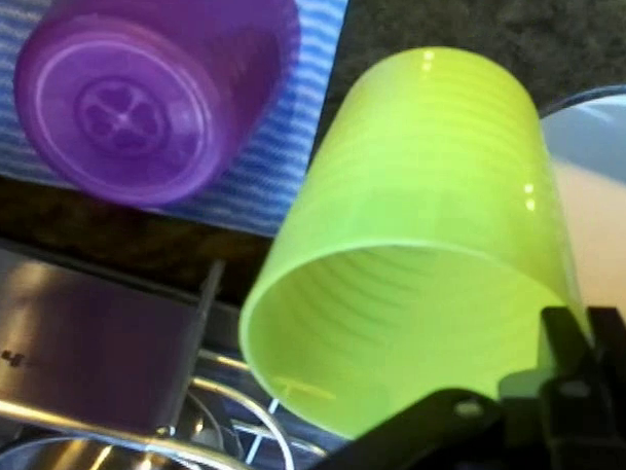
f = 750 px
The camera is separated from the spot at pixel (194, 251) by 327 mm.
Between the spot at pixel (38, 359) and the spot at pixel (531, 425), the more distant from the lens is the spot at pixel (38, 359).
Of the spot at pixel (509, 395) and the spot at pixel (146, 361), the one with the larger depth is the spot at pixel (146, 361).
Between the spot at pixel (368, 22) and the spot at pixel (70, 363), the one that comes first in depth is the spot at pixel (70, 363).
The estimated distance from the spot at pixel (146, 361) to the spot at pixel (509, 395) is 147 mm.
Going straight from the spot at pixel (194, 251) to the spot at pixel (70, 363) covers 97 mm.
